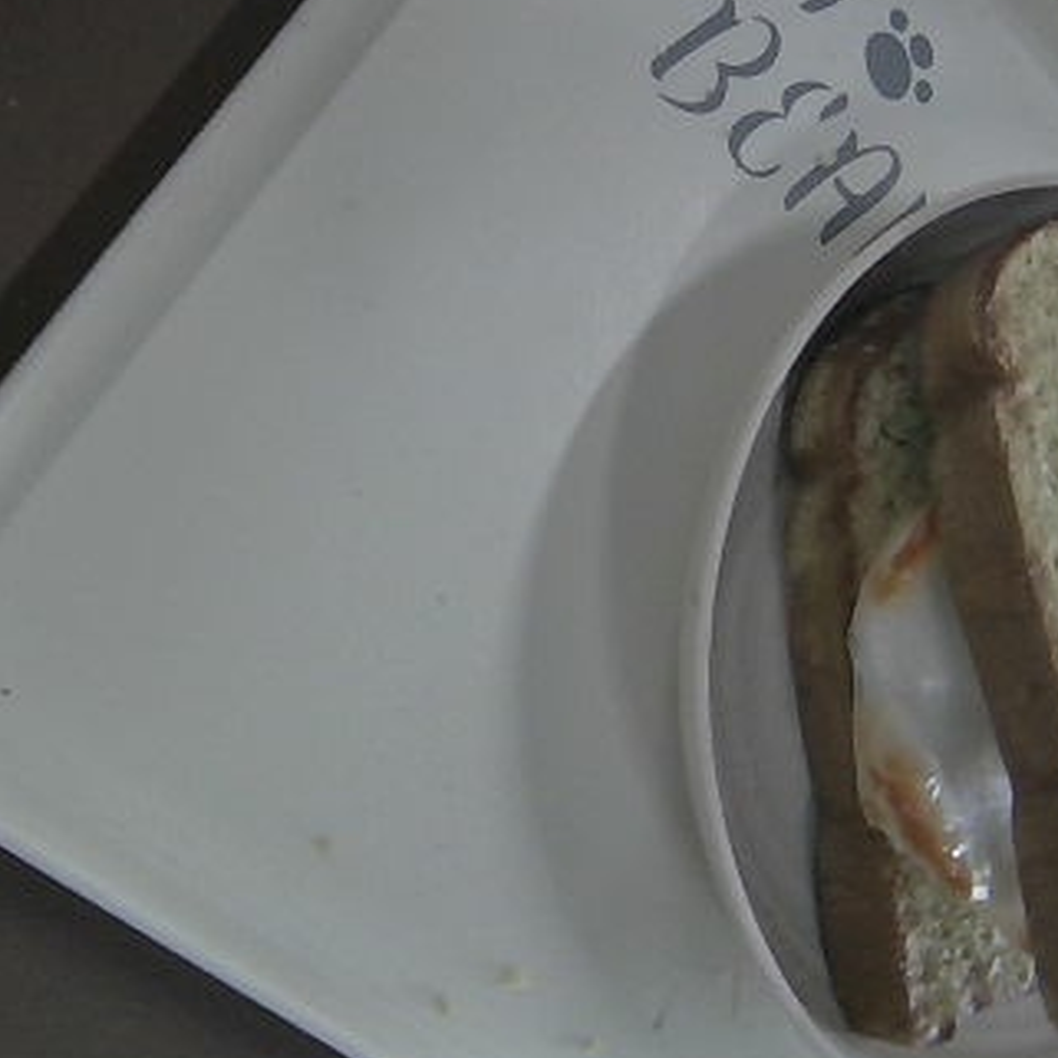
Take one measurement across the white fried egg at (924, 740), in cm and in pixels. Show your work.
True size ≈ 2.5 cm
Opposite edges: (859, 759), (989, 722)
Size in pixels = √((989 - 859)² + (759 - 722)²) = 135 px
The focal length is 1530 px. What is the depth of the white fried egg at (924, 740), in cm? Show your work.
Distance from the camera = focal length × true size / size in pixels = 1530 × 2.5 / 135 = 28.3 cm
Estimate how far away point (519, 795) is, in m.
0.282
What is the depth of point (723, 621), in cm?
30.2
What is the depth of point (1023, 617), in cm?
26.9
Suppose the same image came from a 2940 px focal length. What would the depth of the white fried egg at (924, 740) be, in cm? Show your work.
Distance from the camera = focal length × true size / size in pixels = 2940 × 2.5 / 135 = 54.4 cm
